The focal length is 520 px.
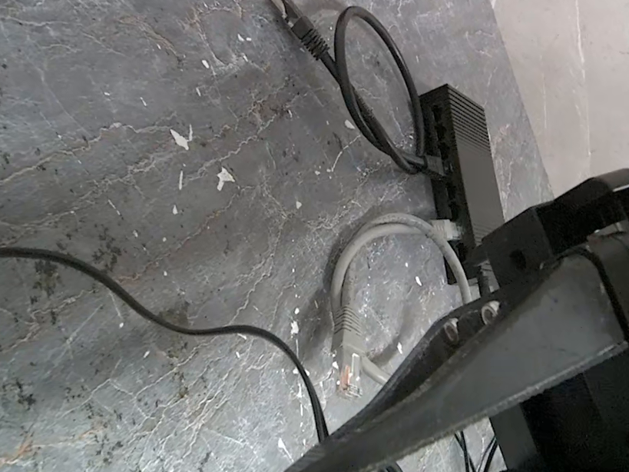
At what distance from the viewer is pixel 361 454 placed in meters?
0.105

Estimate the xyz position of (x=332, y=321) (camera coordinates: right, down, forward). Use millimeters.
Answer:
(11, 41, 265)

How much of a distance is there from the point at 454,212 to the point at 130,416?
0.856 feet

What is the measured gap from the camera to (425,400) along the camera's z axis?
0.106 metres

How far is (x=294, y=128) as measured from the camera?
280 millimetres

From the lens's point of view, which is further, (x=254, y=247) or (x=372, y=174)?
(x=372, y=174)

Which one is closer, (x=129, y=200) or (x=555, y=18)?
(x=129, y=200)

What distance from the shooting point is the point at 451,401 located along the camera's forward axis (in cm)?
10.5

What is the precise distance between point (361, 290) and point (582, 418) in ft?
0.554

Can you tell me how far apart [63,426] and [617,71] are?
2.128ft

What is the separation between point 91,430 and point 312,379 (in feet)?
0.333

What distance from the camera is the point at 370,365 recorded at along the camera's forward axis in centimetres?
27.0

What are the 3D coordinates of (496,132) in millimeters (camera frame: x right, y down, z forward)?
(189, -99, 512)

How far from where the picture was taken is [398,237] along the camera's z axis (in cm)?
33.0

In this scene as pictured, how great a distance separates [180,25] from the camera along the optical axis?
0.789ft

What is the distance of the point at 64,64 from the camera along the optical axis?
0.196 m

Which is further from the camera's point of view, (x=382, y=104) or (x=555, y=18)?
(x=555, y=18)
